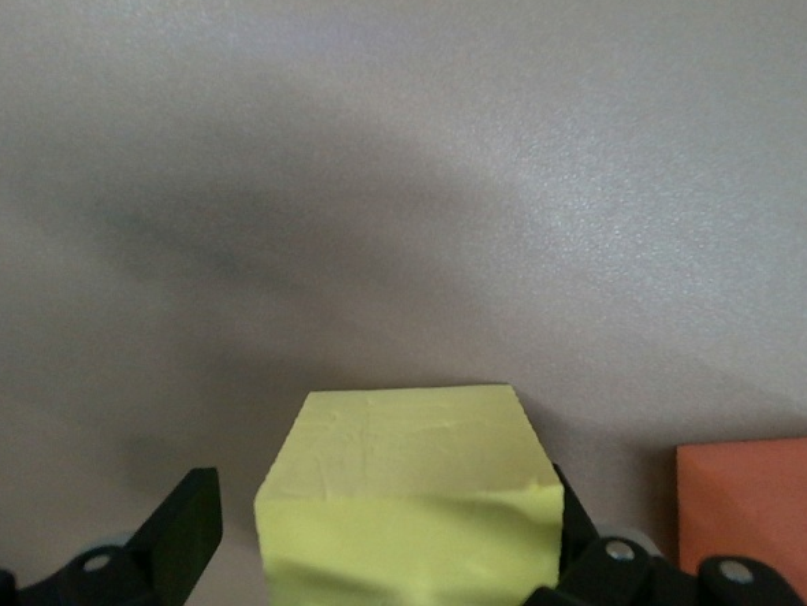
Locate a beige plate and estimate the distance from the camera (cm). not in frame
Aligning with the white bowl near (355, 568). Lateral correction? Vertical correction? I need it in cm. not in view
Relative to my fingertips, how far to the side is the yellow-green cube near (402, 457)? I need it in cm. right: 0.8
